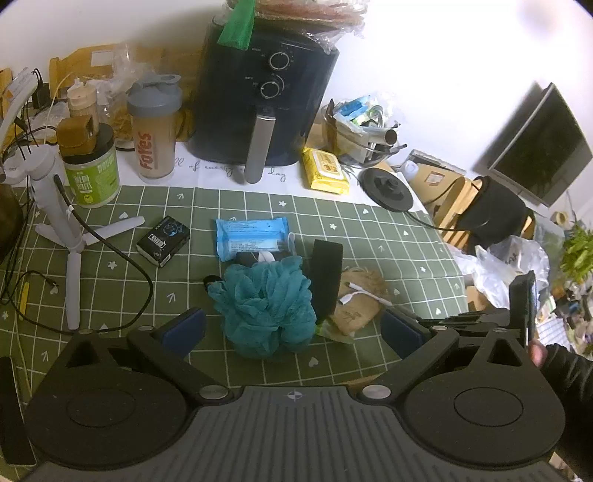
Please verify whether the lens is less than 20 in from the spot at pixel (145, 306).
yes

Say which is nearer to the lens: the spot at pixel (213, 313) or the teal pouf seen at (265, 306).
teal pouf seen at (265, 306)

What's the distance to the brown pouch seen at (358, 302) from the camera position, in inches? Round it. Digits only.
16

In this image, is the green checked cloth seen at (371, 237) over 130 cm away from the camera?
no

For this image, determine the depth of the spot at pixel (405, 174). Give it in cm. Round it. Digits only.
93

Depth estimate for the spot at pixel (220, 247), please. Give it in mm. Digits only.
415

